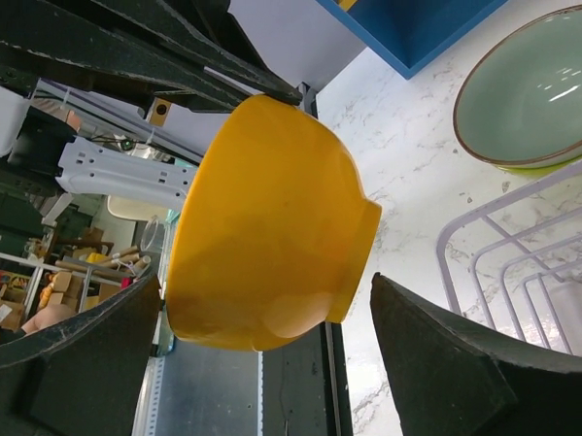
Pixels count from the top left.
Say how far the tool tip is from the lime green bowl @ (518, 105). [m] -> Around 0.293 metres to the lime green bowl @ (518, 105).
